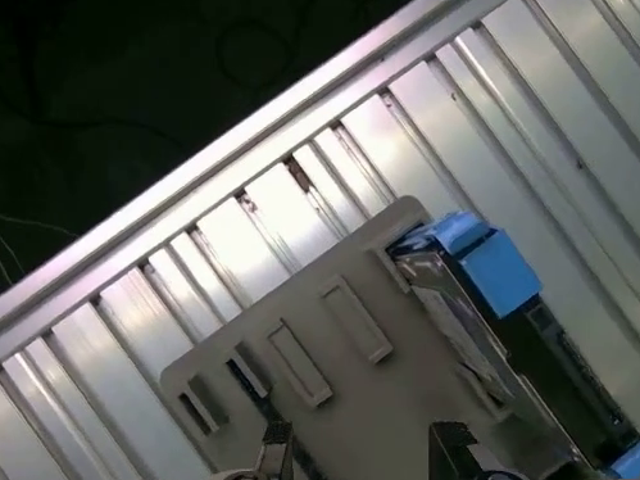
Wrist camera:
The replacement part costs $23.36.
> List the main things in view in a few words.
Grooved metal surface, grey slotted plate, electronic device, blue parts, gripper fingertips
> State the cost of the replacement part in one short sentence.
The replacement part costs $23.36.
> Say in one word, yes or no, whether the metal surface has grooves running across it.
Yes
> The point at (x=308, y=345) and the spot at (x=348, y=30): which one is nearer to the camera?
The point at (x=308, y=345).
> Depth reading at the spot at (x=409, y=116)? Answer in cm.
34.5 cm.
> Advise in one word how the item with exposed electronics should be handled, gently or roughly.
Gently
